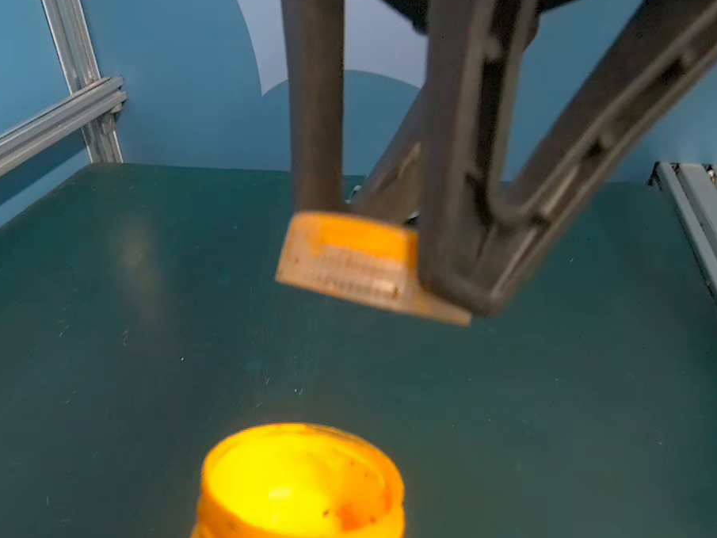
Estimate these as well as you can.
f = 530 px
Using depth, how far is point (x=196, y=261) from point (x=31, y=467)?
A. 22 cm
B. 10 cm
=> A
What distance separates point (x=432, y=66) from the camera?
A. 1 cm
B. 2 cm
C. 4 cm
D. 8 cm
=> D
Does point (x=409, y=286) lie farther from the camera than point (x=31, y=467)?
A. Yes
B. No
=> B
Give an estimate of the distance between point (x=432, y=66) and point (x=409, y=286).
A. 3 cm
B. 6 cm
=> A
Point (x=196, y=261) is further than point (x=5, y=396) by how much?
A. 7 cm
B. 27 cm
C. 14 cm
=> C
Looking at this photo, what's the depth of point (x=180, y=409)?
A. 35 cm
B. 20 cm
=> A
